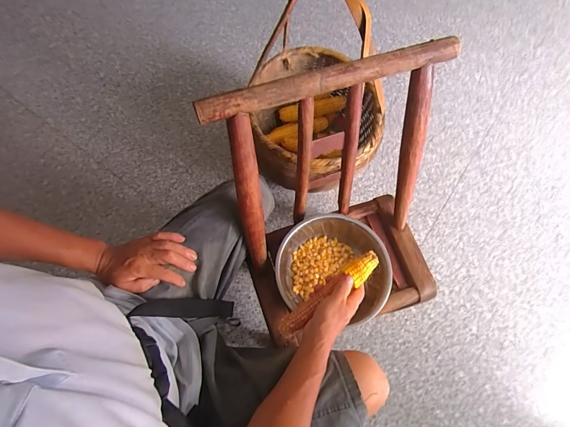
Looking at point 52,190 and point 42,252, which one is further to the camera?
point 52,190

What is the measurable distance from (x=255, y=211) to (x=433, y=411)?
0.773 meters

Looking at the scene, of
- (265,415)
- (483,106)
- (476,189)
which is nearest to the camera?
(265,415)

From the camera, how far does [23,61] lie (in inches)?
45.83

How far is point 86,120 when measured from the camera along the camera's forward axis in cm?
111.1

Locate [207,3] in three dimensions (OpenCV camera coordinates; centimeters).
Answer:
(-33.3, -89.8, 134.1)

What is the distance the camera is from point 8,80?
1145 mm

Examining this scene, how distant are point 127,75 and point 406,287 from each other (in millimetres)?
1203

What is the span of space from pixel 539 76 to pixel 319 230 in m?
1.227

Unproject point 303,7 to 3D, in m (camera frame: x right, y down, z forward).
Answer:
(0.084, -0.931, 1.415)

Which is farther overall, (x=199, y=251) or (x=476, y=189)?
(x=476, y=189)

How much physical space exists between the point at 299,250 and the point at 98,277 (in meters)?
0.382

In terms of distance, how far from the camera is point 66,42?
1.205 meters

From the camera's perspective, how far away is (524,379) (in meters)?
0.871

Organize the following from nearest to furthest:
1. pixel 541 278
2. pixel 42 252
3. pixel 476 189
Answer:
1. pixel 42 252
2. pixel 541 278
3. pixel 476 189

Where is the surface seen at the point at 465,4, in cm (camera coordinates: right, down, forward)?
(81.9, -94.7, 142.1)

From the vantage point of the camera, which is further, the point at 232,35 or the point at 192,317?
the point at 232,35

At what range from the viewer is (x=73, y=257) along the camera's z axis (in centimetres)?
49.3

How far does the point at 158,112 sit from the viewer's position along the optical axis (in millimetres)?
1152

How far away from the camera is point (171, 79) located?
1193mm

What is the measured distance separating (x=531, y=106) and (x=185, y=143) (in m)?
1.314

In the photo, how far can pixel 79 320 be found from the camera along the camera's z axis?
312 mm

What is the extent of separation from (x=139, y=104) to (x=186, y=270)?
0.877 meters
